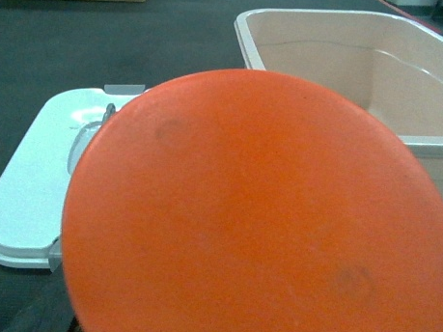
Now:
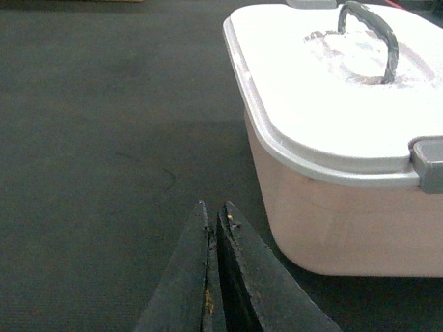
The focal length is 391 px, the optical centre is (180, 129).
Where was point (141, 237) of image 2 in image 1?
hidden
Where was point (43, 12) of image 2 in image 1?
[48, 11]
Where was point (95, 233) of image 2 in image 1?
hidden
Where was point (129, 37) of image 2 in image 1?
[132, 34]
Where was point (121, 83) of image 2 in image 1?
[124, 76]
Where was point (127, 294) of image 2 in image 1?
hidden
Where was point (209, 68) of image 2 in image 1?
[211, 63]
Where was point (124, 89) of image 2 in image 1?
[127, 82]
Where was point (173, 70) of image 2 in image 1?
[175, 65]
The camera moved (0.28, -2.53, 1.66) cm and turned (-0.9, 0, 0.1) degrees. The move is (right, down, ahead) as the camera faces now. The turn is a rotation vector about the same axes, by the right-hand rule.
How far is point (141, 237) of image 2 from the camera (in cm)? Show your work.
Match in image 1: hidden, so can't triangulate
Depth by eye: about 38.5 cm
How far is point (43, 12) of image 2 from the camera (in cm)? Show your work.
Match in image 1: (48, 11)
Lens distortion: small
With the camera's turn undone = (48, 11) rotated by (0.9, 0, -0.1) degrees = (47, 4)
Shift in y = 4 - 12 = -8 px, too small to triangulate
Depth by eye: about 106.7 cm
